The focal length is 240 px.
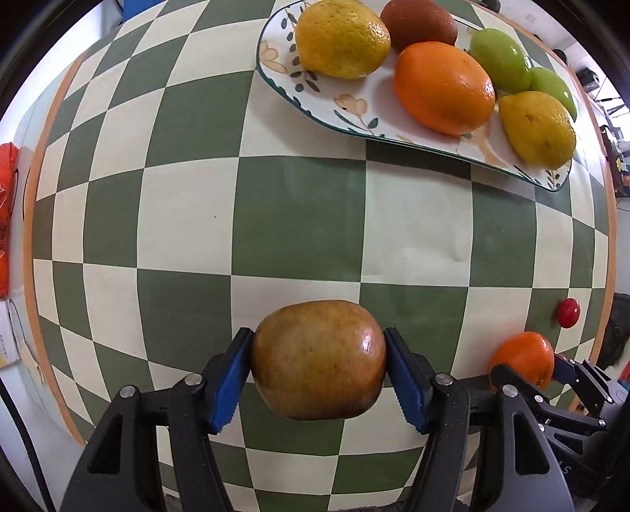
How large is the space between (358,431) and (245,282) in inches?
5.65

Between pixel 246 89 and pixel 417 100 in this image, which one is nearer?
pixel 417 100

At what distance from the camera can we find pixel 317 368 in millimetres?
88

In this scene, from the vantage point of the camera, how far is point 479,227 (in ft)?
0.468

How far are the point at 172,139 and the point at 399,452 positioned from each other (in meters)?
0.317

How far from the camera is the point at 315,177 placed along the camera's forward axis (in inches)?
5.48

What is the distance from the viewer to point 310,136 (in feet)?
0.447

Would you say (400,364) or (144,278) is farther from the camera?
(144,278)

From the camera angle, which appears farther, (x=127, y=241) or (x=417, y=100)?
(x=127, y=241)

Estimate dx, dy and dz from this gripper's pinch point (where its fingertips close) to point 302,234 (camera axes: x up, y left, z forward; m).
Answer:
(0.054, 0.008, 0.012)

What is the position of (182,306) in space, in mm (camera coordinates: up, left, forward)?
(-27, 92, 147)

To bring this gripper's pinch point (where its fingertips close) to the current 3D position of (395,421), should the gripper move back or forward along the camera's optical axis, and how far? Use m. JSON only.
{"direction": "forward", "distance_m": 0.026}

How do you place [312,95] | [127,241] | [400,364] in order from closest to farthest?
[400,364]
[312,95]
[127,241]

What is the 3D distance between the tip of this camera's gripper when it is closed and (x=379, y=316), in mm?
44

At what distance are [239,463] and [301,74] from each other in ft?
1.042

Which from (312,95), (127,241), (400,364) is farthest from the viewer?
(127,241)

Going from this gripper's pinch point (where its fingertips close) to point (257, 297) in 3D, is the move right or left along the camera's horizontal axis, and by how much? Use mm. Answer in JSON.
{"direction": "left", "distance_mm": 37}

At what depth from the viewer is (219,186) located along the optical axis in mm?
139

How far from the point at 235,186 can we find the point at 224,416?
4.97 inches

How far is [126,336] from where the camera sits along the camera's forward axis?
0.489ft

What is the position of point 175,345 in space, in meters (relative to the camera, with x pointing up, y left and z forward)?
(-0.058, 0.104, 0.149)

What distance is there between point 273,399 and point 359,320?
5.2 centimetres

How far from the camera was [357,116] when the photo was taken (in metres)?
0.123

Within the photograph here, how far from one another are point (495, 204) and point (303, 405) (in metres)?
0.182

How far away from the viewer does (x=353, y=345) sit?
0.092 m

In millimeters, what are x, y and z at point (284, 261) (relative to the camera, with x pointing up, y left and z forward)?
(4, 19, 144)

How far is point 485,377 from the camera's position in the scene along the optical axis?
0.508 ft
